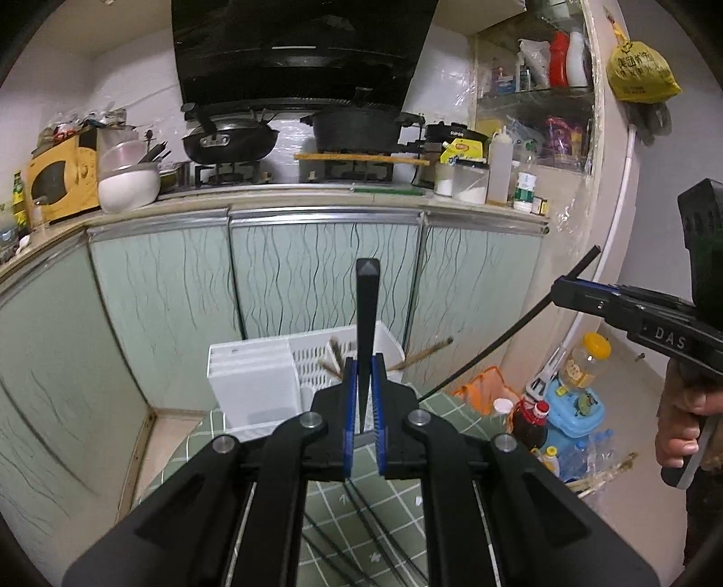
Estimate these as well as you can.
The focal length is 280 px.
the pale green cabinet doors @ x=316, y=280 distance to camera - 26.1 in
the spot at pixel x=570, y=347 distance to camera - 28.1 in
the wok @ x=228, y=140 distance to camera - 23.9 in
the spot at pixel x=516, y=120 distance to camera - 31.2 in
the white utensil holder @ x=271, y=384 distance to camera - 11.9 in
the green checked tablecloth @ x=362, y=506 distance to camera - 12.1 in
